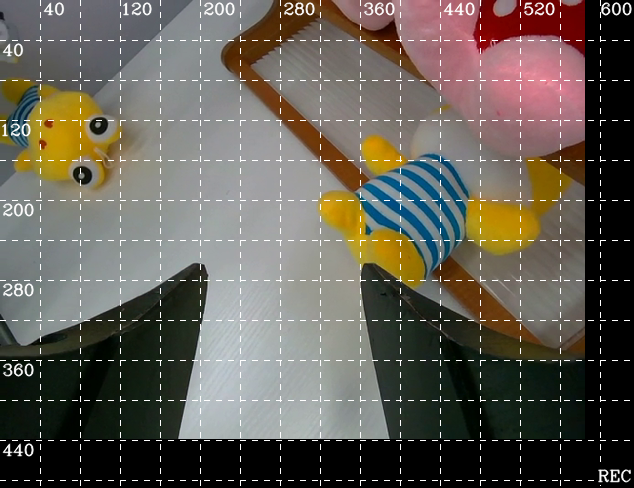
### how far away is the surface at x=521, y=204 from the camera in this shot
0.220 m

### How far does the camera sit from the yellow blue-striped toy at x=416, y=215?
0.228 m

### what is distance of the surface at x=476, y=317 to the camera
0.263 m

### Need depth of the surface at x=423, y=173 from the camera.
0.243 m

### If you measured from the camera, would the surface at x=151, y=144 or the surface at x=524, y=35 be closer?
The surface at x=524, y=35

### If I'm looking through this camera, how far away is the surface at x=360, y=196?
0.261 m

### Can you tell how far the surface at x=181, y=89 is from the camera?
0.515 m

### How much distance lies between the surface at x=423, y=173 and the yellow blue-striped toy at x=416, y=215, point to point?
0.033 m

